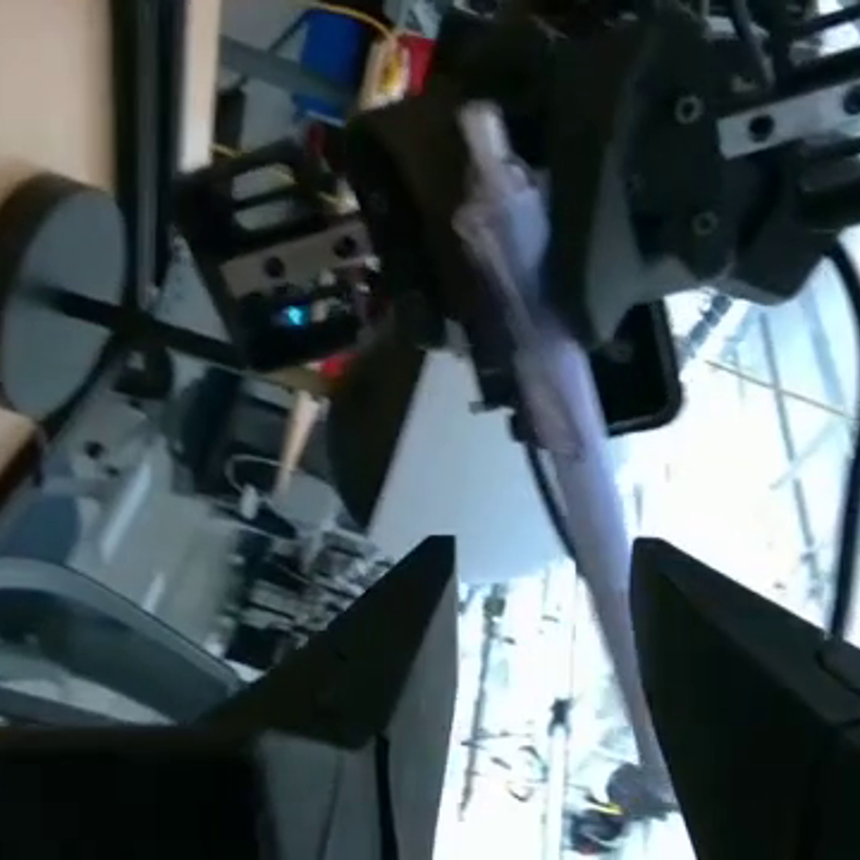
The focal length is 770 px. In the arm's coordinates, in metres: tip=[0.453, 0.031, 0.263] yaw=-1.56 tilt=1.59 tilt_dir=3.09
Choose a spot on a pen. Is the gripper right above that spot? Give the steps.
Pen: pixel (574, 414)
Going straight down, the gripper lands: left of the picture
Offset right in the picture: about 0.015 m
Offset up in the picture: about -0.025 m
Picture right, in the arm's axes = (cos(yaw), sin(yaw)) = (cos(-1.56), sin(-1.56)) = (0.011, -1.000)
Picture up, in the arm's axes = (-sin(yaw), cos(yaw)) = (1.000, 0.011)
Move = offset right * picture right + offset up * picture up = 0.015 * (0.011, -1.000) + (-0.025) * (1.000, 0.011) = (-0.025, -0.015) m
Goal = tip + move = (0.453, 0.031) + (-0.025, -0.015) = (0.428, 0.016) m
Length of the move = sqrt((-0.025)^2 + (-0.015)^2) = 0.029 m
Lined up (within 0.02 m)? 0.029 >= 0.02, so no
